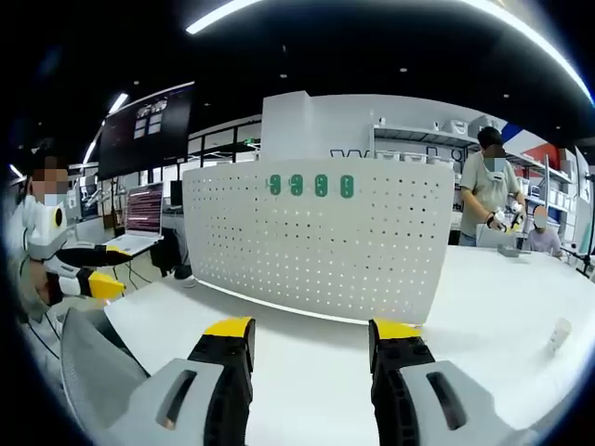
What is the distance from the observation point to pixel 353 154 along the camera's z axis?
8.812 ft

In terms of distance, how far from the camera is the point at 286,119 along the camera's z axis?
8.798ft

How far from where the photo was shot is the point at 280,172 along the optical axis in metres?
0.405

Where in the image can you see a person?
(483,200)

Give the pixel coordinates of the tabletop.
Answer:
(483,316)

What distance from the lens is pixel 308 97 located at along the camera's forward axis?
261.9cm

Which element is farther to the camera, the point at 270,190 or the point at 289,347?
the point at 270,190

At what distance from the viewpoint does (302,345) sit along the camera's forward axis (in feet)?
1.166

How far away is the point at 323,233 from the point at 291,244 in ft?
0.254

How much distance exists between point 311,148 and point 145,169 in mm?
2520

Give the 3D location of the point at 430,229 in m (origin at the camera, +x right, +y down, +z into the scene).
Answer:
(0.239, 0.003, 0.334)

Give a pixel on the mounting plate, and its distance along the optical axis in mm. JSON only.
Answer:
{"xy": [316, 246], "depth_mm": 415}

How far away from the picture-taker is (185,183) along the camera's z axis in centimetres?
50.9

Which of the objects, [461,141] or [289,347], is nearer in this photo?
[289,347]

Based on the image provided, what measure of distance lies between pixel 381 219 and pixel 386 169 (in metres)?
0.097

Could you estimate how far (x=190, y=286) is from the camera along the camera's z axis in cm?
54.1

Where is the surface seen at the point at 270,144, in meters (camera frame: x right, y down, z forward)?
(-0.604, -1.313, 2.835)

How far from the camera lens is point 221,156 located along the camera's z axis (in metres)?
3.994

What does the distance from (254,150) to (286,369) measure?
4060 mm
